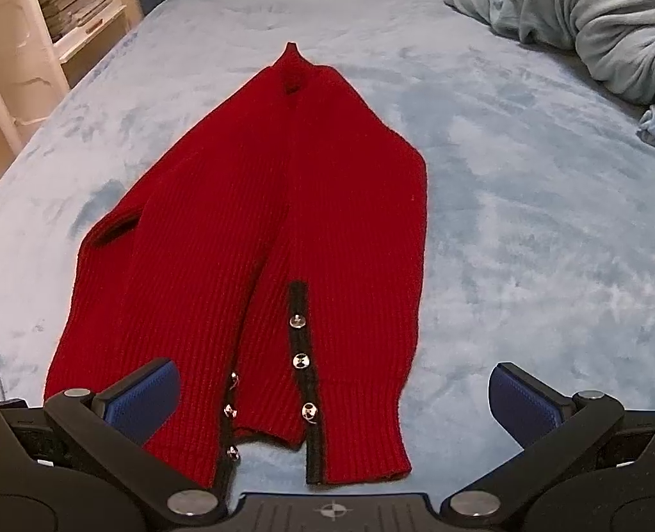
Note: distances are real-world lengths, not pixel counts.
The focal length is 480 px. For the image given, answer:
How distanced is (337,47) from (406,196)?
51.0 centimetres

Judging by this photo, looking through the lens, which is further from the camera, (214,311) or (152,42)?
(152,42)

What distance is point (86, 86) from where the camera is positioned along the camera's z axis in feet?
2.862

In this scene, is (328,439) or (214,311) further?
(214,311)

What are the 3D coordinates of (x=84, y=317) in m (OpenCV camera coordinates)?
(-0.239, 0.052, 0.426)

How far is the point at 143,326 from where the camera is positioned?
39.3 centimetres

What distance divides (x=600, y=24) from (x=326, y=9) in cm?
65.7

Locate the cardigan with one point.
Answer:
(274, 232)

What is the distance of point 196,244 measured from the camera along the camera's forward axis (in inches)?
18.17

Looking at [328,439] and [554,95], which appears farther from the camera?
[554,95]

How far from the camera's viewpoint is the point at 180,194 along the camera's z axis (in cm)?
51.1

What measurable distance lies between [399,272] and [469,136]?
0.906 feet

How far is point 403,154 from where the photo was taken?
0.514 m

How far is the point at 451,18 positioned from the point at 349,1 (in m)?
0.274

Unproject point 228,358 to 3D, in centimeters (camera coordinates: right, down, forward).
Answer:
(-8.1, 7.5, 38.1)

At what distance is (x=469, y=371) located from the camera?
1.220 ft

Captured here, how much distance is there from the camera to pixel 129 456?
0.226ft

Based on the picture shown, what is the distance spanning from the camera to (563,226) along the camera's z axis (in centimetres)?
46.8
